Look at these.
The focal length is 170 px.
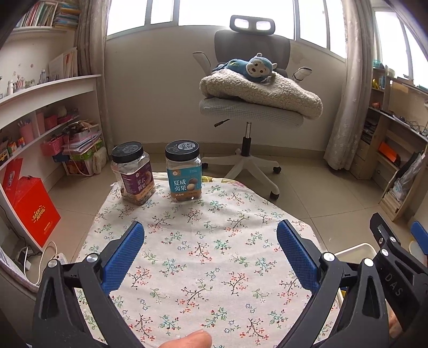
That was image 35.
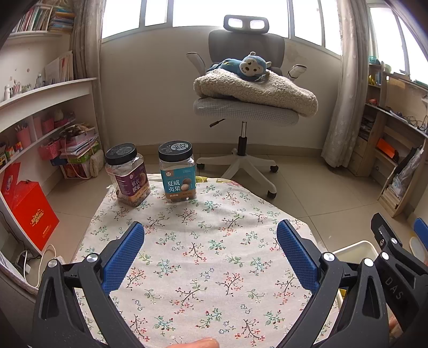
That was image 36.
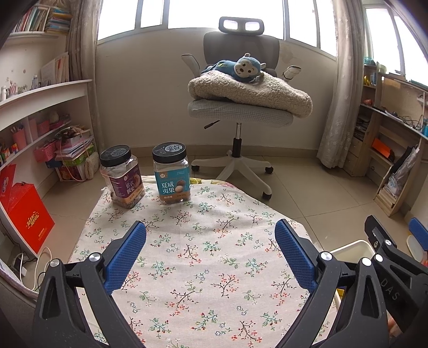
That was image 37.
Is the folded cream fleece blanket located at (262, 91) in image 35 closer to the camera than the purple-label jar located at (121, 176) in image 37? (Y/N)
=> N
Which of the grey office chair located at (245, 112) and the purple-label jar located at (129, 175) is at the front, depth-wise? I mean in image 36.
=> the purple-label jar
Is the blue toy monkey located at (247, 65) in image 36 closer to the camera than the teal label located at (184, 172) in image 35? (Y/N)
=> N
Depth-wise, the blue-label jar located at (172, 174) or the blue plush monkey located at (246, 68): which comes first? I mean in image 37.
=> the blue-label jar
